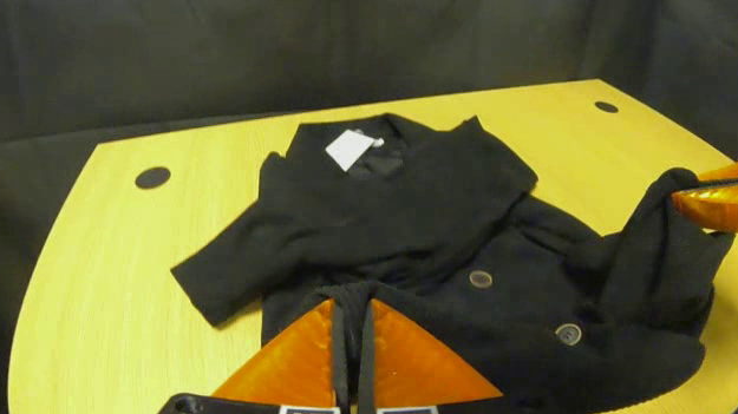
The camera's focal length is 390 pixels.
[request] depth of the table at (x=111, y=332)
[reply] 239 millimetres
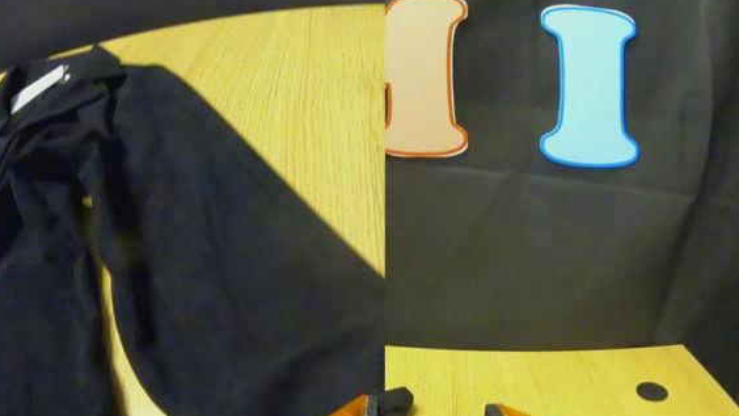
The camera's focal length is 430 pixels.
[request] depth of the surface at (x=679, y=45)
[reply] 565 millimetres
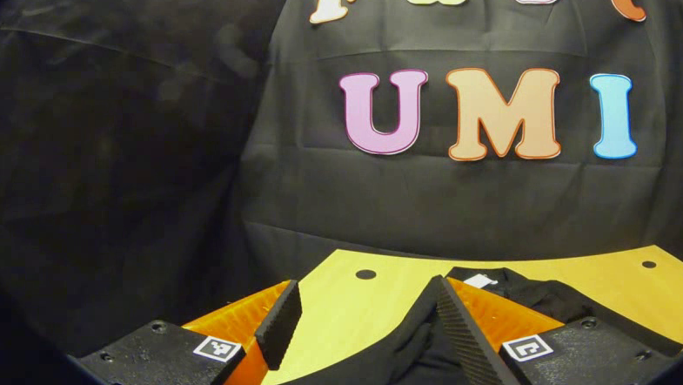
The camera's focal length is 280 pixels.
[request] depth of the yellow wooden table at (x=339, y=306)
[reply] 511 millimetres
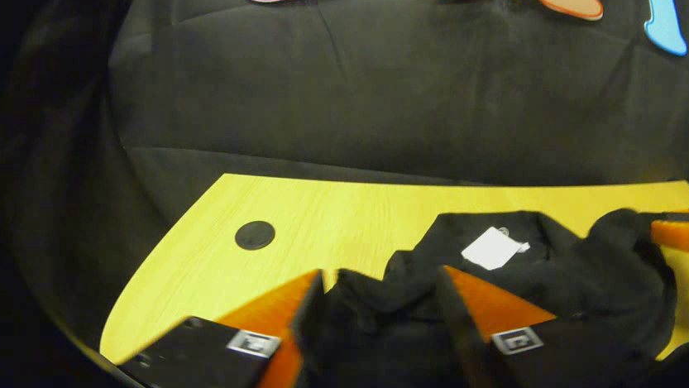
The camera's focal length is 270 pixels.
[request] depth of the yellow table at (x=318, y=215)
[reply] 300 millimetres
